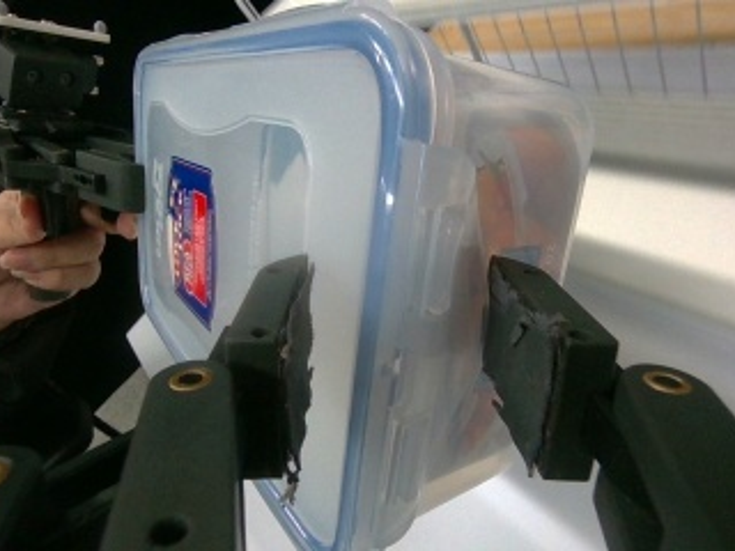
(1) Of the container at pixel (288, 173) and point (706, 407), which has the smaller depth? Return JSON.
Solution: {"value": "point (706, 407)"}
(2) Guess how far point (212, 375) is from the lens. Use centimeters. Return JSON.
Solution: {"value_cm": 6.6}
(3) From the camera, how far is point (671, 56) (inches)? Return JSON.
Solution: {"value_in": 15.1}
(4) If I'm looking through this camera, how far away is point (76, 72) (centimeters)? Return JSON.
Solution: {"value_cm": 29.2}
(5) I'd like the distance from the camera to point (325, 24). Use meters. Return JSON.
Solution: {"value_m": 0.095}
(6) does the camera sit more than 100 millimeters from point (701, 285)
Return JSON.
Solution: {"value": true}
